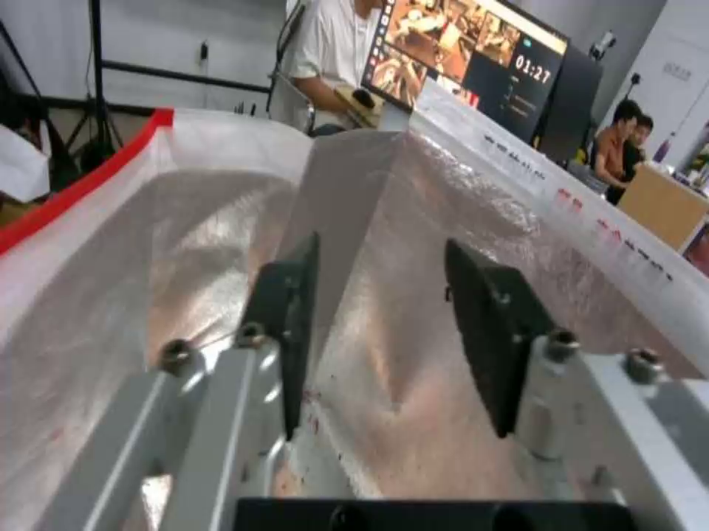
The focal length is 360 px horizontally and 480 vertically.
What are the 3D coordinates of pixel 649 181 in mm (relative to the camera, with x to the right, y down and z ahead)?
(2200, -479, 2642)

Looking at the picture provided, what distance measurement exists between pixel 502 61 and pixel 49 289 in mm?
1316

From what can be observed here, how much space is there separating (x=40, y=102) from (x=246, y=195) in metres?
2.448

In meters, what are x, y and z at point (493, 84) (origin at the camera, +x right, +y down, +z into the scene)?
(0.472, -0.462, 1.205)

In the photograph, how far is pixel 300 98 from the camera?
5.687ft

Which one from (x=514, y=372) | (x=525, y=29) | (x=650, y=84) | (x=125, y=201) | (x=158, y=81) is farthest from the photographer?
(x=650, y=84)

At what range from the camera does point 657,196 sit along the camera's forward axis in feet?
8.542

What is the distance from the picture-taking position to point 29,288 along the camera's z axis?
0.426 feet

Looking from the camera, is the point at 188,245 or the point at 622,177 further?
the point at 622,177

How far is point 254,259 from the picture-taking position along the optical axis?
266mm

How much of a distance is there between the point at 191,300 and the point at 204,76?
2.796 meters

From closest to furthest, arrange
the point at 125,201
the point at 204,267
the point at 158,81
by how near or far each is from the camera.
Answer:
the point at 125,201 → the point at 204,267 → the point at 158,81

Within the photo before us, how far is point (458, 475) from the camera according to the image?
0.306 m

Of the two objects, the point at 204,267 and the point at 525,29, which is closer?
the point at 204,267

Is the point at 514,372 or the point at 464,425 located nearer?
the point at 514,372

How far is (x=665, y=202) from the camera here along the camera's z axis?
2573 millimetres

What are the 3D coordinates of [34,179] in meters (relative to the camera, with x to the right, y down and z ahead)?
(-1.259, -0.258, 1.396)

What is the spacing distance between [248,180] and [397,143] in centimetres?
13.1

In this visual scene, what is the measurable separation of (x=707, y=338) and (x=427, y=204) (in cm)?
18.5

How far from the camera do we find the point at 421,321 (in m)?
0.323

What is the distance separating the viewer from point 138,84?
7.811ft

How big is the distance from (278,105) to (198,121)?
178.8cm

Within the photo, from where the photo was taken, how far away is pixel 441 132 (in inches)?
11.55
